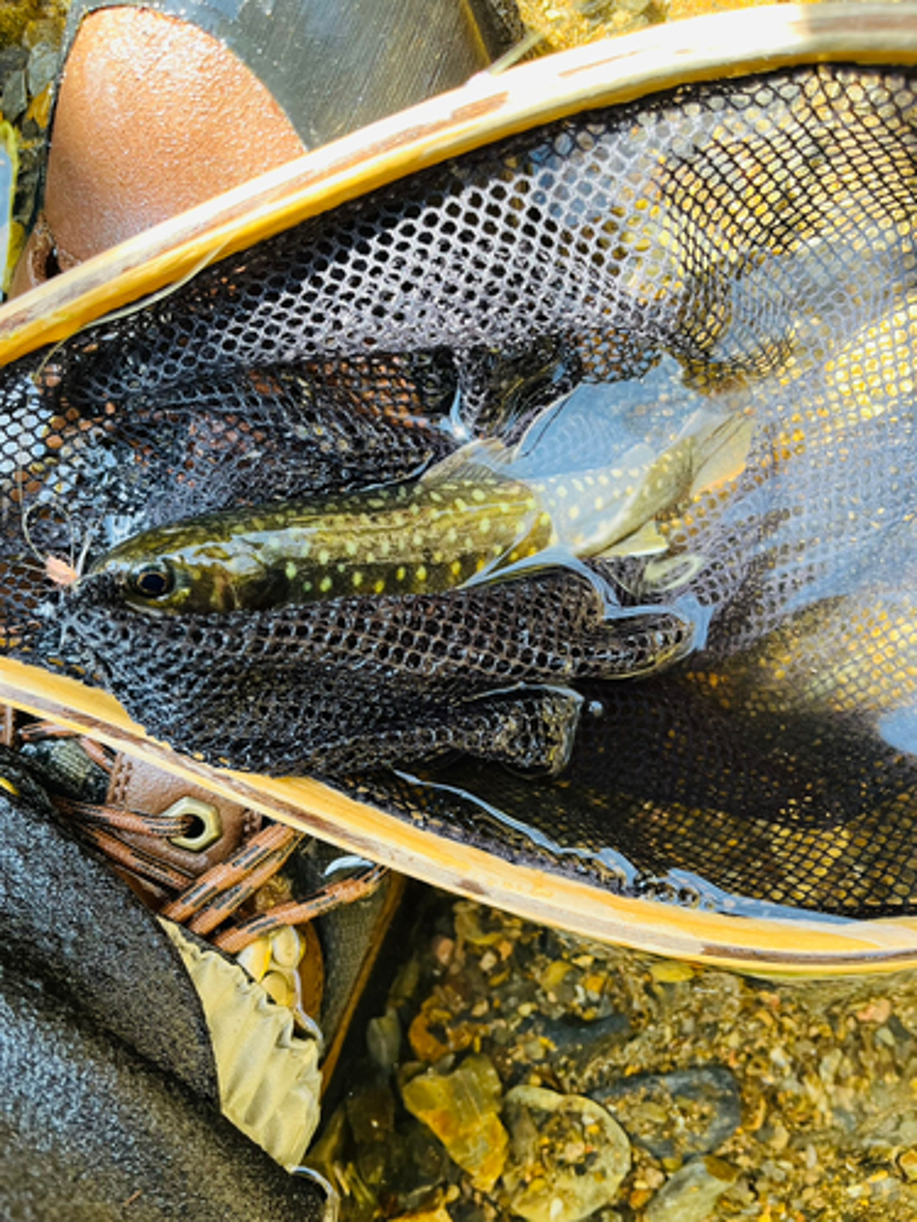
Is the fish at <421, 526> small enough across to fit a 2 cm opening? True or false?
false
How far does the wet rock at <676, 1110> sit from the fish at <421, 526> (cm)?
23.3 cm
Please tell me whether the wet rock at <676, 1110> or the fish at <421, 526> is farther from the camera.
the wet rock
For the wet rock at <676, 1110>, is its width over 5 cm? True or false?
false
